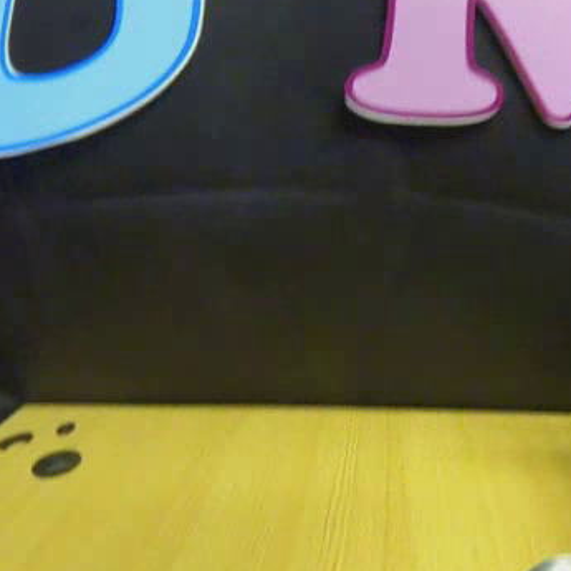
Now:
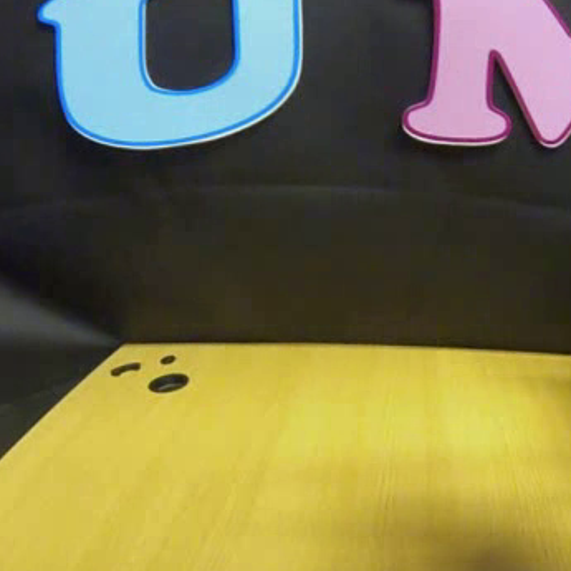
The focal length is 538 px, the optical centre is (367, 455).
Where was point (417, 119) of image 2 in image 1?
[367, 88]
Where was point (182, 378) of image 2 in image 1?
[82, 451]
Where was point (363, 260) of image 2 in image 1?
[299, 293]
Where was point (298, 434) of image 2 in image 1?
[199, 555]
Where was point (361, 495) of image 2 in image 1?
out of view
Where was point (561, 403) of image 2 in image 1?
[570, 482]
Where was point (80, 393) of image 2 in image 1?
out of view
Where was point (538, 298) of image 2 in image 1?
[544, 341]
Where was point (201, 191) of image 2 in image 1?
[80, 206]
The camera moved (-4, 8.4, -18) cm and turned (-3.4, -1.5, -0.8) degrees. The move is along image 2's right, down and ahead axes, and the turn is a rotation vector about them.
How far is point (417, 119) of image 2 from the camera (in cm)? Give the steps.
Match in image 1: (367, 88)
Lens distortion: too large to triangulate
Depth ≈ 47.9 cm
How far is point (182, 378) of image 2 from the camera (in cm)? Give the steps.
Match in image 1: (82, 451)
Lens distortion: too large to triangulate
Depth ≈ 67.4 cm
